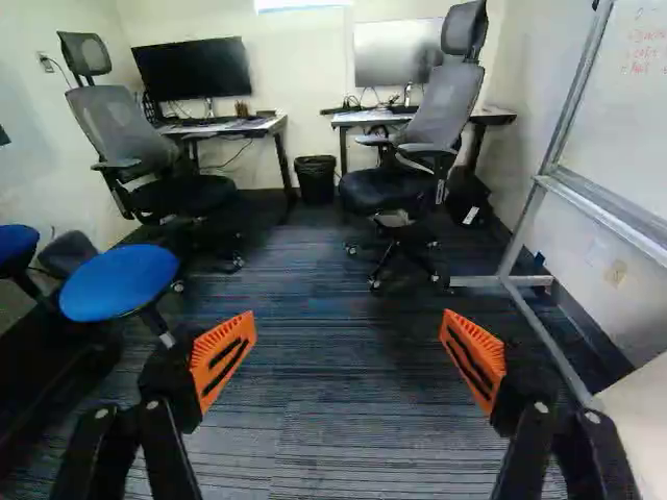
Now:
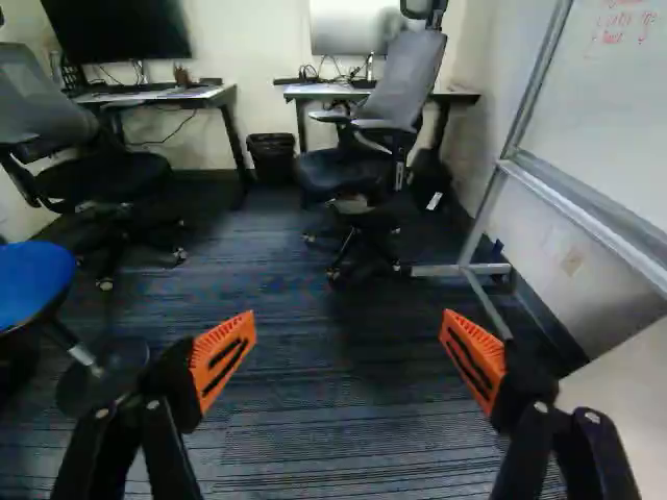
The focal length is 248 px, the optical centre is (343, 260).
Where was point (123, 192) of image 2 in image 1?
[198, 208]
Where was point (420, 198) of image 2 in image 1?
[456, 213]
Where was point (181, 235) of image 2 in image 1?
[240, 246]
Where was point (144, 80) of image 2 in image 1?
[211, 114]
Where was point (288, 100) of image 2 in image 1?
[334, 127]
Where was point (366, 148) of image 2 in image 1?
[407, 168]
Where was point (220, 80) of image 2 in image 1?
[273, 112]
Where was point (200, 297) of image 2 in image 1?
[256, 299]
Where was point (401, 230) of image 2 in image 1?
[438, 243]
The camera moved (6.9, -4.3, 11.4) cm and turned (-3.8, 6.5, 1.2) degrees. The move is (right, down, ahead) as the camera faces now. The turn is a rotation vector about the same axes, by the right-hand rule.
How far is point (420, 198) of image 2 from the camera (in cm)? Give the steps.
Match in image 1: (456, 213)
Lens distortion: small
Without the rotation = (456, 213) rotated by (3.8, -6.5, -1.2) degrees = (424, 196)
Parallax in x = 424 - 420 = 4 px, too small to triangulate
Depth ≈ 196.8 cm
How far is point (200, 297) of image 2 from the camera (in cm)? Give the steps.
Match in image 1: (256, 299)
Lens distortion: small
Without the rotation = (256, 299) rotated by (3.8, -6.5, -1.2) degrees = (225, 286)
Parallax in x = 225 - 200 = 25 px
Pixels from centre = 225 - 343 = -118 px
Depth = (focal length · move right - pixels from centre · move ahead) / parallax = (248 · 6.9 - (-118) · 11.4) / 25 = (1711.2 - (-1345.2)) / 25 = 3056.4 / 25 = 122.3 cm
